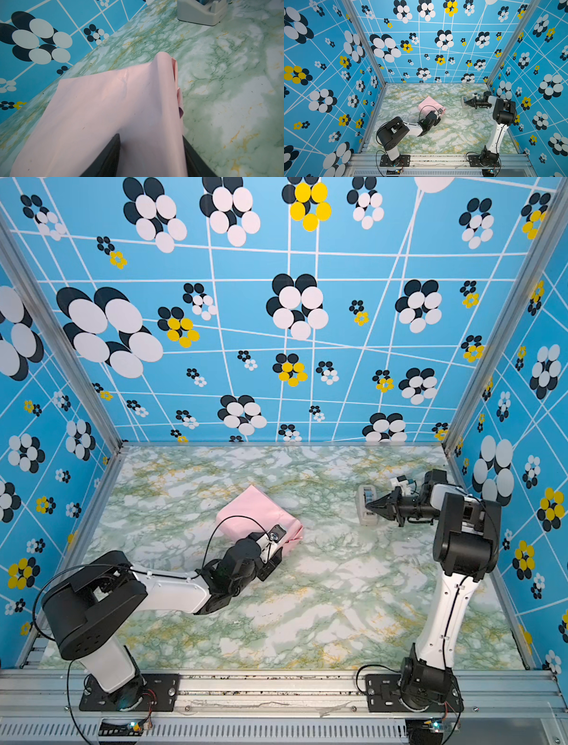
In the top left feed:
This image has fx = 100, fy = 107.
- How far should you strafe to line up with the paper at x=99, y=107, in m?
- 0.06 m left
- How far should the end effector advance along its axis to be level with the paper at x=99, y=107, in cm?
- about 4 cm
